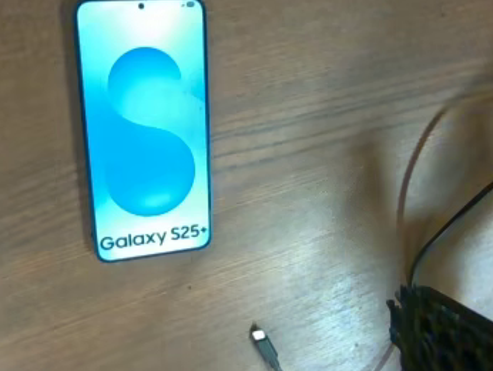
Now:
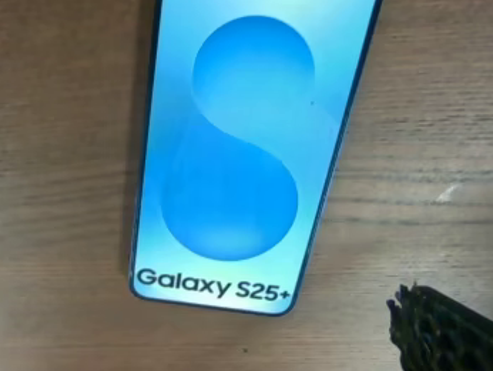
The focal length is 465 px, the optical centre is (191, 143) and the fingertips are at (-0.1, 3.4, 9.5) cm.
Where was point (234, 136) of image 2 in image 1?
[145, 125]
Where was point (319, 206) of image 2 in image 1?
[208, 161]
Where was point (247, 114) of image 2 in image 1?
[148, 109]
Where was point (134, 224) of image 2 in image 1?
[90, 207]
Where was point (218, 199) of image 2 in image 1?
[144, 171]
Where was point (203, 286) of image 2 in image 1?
[147, 239]
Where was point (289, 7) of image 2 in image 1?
[157, 39]
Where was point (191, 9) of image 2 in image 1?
[99, 51]
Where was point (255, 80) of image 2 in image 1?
[148, 86]
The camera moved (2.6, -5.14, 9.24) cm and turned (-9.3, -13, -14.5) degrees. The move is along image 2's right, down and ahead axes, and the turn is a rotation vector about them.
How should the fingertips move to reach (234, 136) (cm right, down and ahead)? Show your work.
Match in image 1: (145, 125)
Lens distortion: small
Corrected for the turn = (145, 125) rotated by (9.3, 13, 14.5) degrees = (266, 51)
Parallax in y = 51 - 136 = -85 px
Pixels from centre = 51 - 143 = -92 px
Depth = (focal length * move down - pixels from centre * move ahead) / parallax = (465 * (-5.14) - (-92) * 9.24) / (-85) = (-2390.1 - (-850.08)) / (-85) = -1540.02 / (-85) = 18.1 cm
Right of the camera = (x - centre x) * depth / focal length = (234 - 191) * 18.1 / 465 = 1.7 cm
Down from the camera = (y - centre y) * depth / focal length = (136 - 143) * 18.1 / 465 = -0.3 cm
From the fingertips = (right, down, depth) - fingertips = (1.7, -0.3, 18.1) - (-0.1, 3.4, 9.5) = (1.8, -3.7, 8.6) cm
Between the fingers? no
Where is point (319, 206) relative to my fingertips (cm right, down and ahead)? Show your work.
Match in image 1: (208, 161)
Lens distortion: small
Corrected for the turn = (208, 161) rotated by (9.3, 13, 14.5) degrees = (320, 103)
Parallax in y = 103 - 206 = -103 px
Pixels from centre = 103 - 143 = -40 px
Depth = (focal length * move down - pixels from centre * move ahead) / parallax = (465 * (-5.14) - (-40) * 9.24) / (-103) = (-2390.1 - (-369.6)) / (-103) = -2020.5 / (-103) = 19.6 cm
Right of the camera = (x - centre x) * depth / focal length = (319 - 191) * 19.6 / 465 = 5.4 cm
Down from the camera = (y - centre y) * depth / focal length = (206 - 143) * 19.6 / 465 = 2.7 cm
From the fingertips = (right, down, depth) - fingertips = (5.4, 2.7, 19.6) - (-0.1, 3.4, 9.5) = (5.5, -0.7, 10.1) cm
Between the fingers? no
